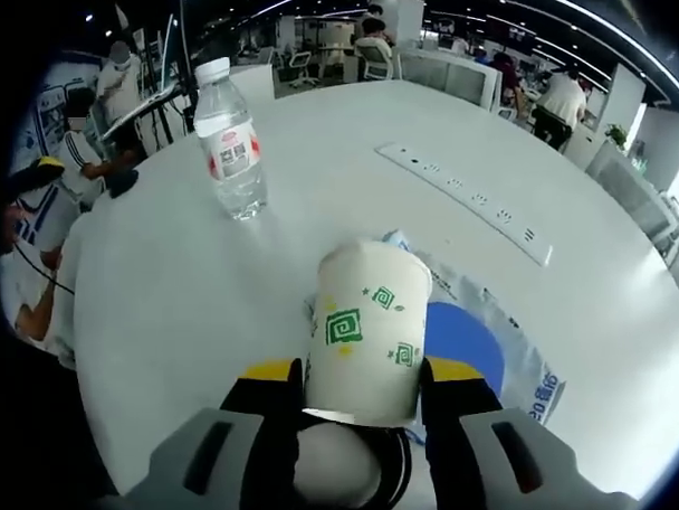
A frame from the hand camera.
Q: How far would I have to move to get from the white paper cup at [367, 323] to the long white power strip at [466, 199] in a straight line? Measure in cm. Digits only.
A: 26.4
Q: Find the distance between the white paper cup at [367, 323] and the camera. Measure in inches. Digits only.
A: 3.8
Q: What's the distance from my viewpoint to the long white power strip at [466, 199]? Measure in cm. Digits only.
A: 28.0
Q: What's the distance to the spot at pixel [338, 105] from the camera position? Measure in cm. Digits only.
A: 51.2
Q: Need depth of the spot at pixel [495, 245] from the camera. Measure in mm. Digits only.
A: 232
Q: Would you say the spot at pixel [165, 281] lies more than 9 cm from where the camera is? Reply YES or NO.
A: YES
